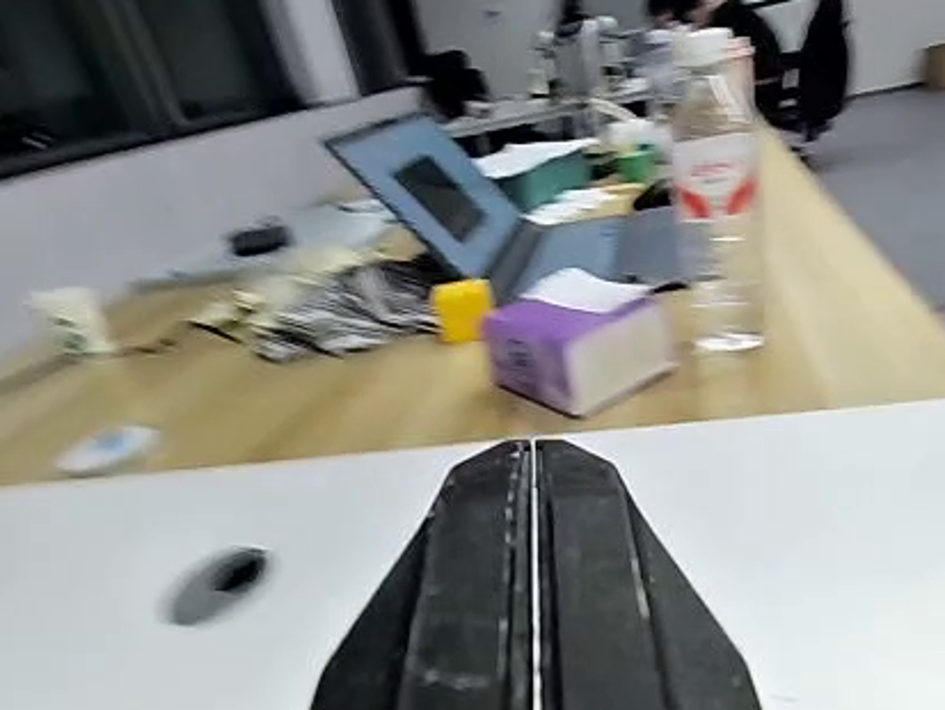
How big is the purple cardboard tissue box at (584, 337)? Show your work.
Physical size ≈ 13.8 cm
Opposite edges: (500, 384), (654, 299)
Size in the image = √((654 - 500)² + (384 - 299)²) = 176 px
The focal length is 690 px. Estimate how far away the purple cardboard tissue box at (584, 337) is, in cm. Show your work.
Depth = focal length · physical size / size in the image = 690 · 13.8 / 176 = 54.1 cm
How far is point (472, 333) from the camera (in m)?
0.695
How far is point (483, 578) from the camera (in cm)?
6.8
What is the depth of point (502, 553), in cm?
7.1
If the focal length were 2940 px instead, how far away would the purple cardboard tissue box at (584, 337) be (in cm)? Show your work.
Depth = focal length · physical size / size in the image = 2940 · 13.8 / 176 = 230.5 cm
